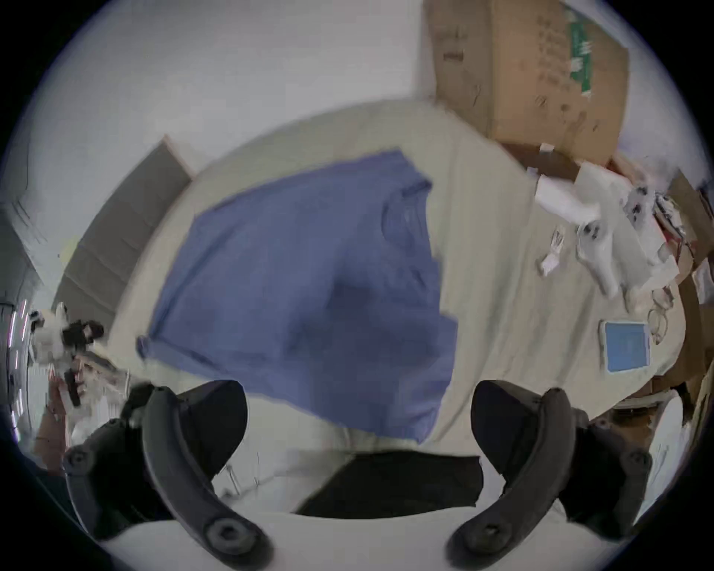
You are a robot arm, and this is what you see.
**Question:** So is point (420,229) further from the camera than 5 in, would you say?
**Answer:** yes

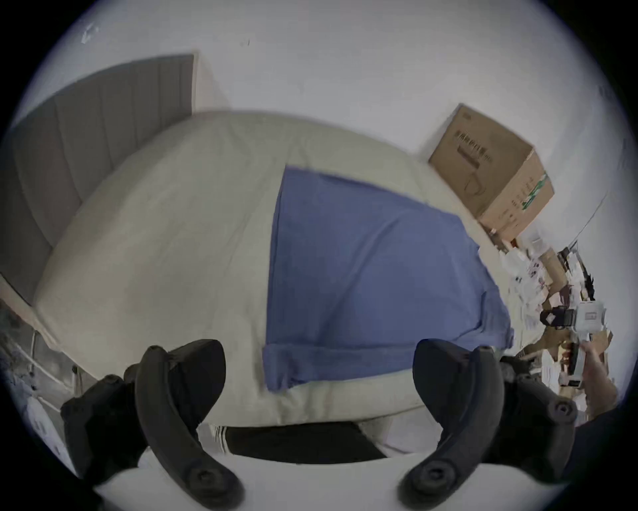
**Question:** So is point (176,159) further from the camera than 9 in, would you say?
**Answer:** yes

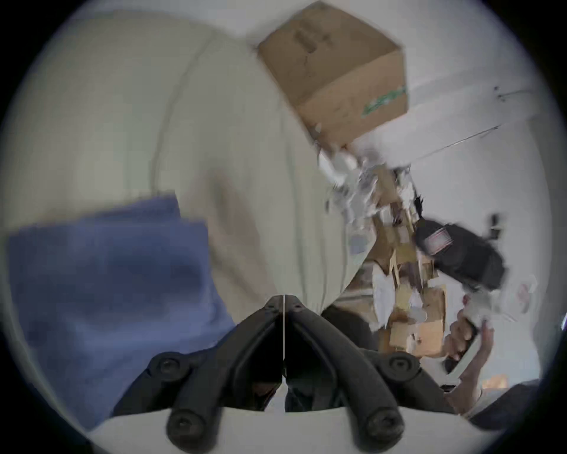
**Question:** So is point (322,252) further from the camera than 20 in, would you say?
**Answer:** no

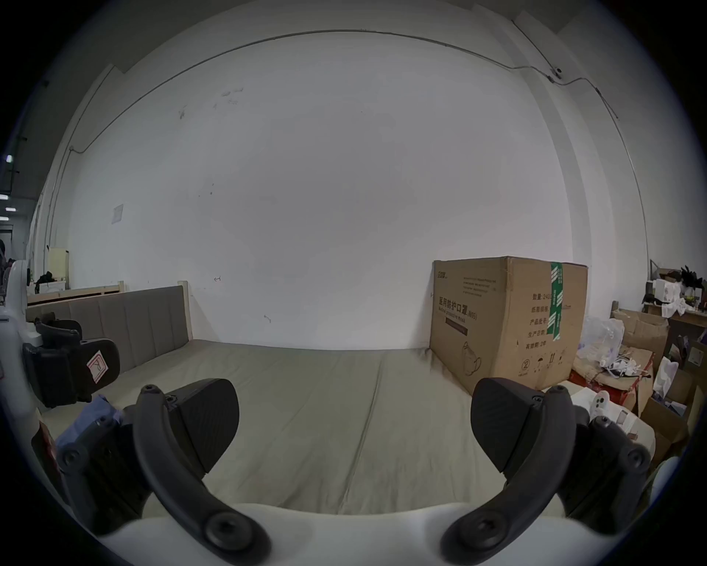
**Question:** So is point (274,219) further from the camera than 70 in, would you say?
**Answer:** no

